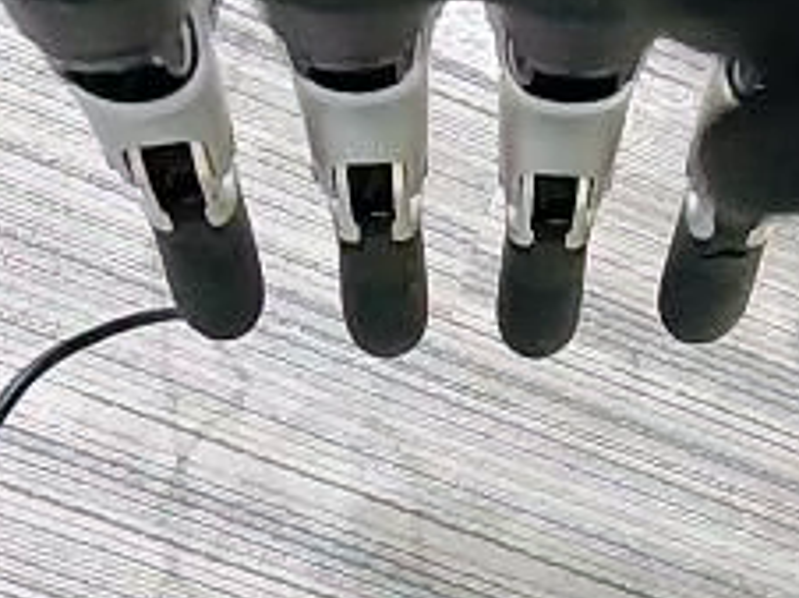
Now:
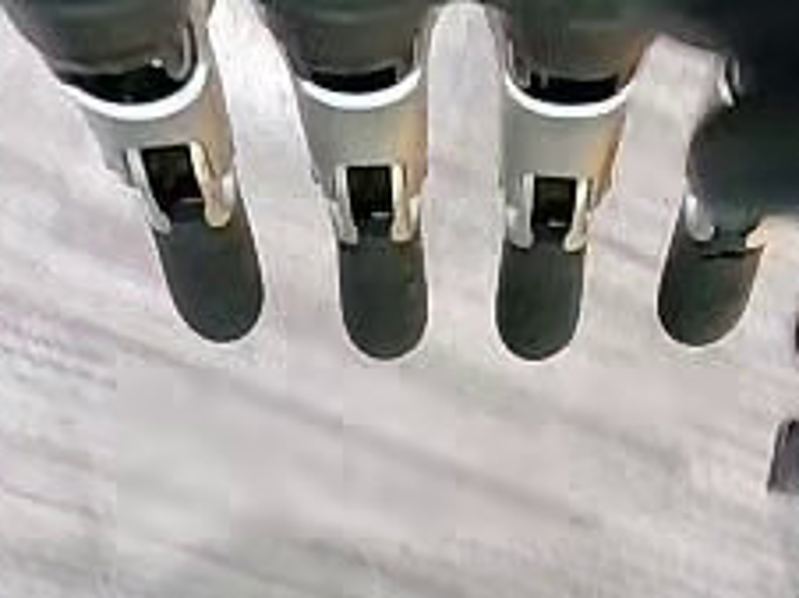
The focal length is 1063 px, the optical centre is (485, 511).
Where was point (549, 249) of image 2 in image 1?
on the gripper
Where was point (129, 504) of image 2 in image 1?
[539, 548]
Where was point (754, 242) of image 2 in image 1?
on the gripper
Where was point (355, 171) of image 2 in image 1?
on the gripper
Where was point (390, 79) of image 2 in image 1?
on the gripper
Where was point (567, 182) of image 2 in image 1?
on the gripper
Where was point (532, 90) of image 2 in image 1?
on the gripper
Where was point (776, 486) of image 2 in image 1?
out of view
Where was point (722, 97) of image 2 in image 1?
on the gripper
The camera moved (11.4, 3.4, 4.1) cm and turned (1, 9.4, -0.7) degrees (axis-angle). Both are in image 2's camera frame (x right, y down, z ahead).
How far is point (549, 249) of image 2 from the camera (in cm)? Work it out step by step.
Same point in image 1: it moves with the camera, so can't triangulate
Estimated depth ≈ 16.9 cm
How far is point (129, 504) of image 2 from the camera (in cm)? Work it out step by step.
Same point in image 1: (539, 548)
Lens distortion: small
Without the rotation = (539, 548) rotated by (-1, -9.4, 0.7) degrees = (363, 566)
Disparity in x = 363 − 129 = 234 px
Pixels from centre = 363 − 485 = -122 px
Depth = (focal length × move right − pixels from centre × move ahead) / disparity = (1063 × 11.4 − (-122) × 4.1) / 234 = (12118.2 − (-500.2)) / 234 = 12618.4 / 234 = 53.9 cm
